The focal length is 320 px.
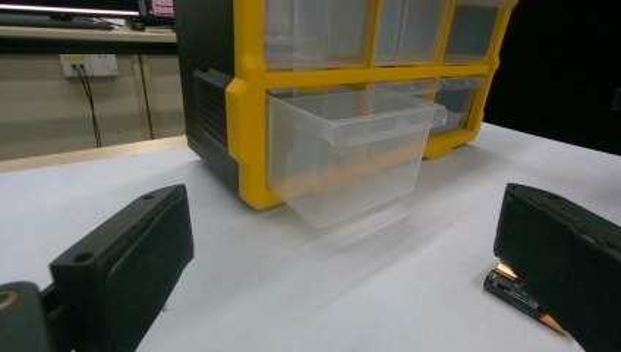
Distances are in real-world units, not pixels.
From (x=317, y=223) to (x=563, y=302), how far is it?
17.1cm

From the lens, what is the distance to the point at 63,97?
1.45 meters

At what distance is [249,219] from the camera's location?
276 millimetres

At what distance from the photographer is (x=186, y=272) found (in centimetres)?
21.5

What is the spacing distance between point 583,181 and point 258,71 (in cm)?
42.2

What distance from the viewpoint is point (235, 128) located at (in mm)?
239

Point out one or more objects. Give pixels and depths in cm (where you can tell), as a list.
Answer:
- batteries (520, 298)
- wall socket (90, 66): 144.1 cm

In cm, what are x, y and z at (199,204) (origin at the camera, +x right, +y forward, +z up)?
(-10.2, 29.2, -2.6)

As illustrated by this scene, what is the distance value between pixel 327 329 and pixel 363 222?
0.12 meters

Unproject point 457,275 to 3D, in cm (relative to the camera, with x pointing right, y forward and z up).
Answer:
(10.7, 23.1, -7.2)

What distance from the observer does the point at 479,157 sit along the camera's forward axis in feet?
1.46

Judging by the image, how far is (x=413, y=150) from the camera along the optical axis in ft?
0.85

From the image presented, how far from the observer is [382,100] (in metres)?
0.30

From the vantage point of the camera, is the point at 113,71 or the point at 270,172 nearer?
the point at 270,172

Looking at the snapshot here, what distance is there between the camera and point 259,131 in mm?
245

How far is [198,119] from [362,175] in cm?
19.0

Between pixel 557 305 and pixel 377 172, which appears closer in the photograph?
pixel 557 305

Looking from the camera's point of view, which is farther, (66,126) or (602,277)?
(66,126)
